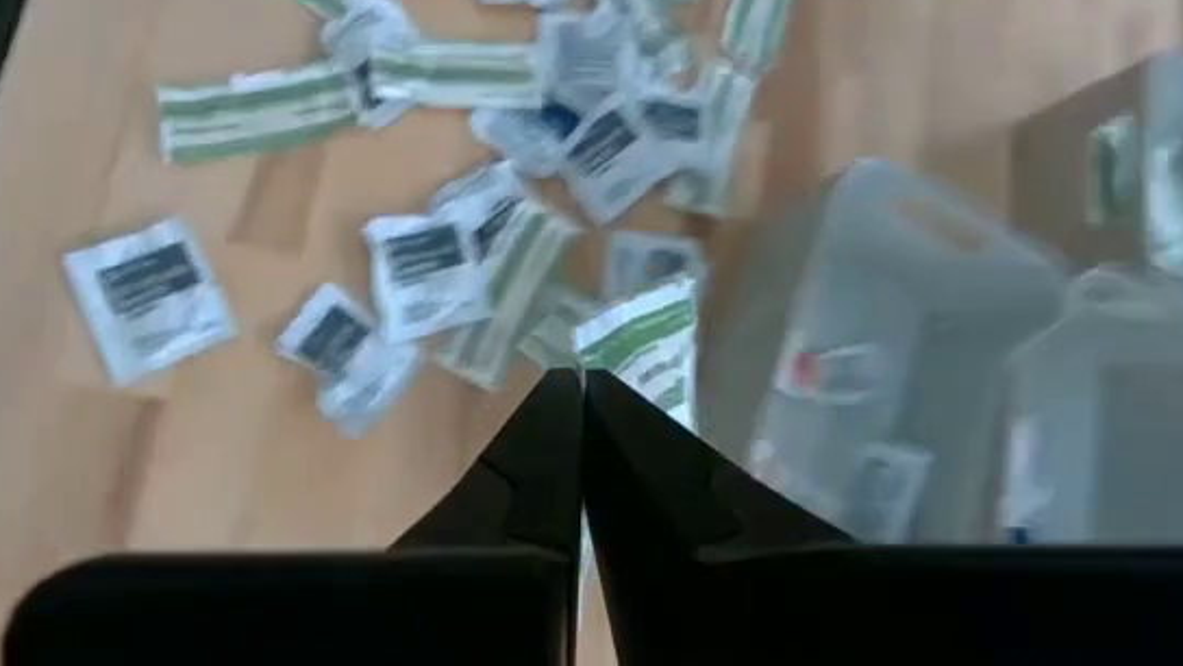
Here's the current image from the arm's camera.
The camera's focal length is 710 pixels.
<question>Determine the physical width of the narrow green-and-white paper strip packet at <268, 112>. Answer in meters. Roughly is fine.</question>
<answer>0.03</answer>
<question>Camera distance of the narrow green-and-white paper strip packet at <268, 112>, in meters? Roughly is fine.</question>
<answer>0.31</answer>
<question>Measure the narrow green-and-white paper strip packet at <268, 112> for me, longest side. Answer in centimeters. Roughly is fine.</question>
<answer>8</answer>
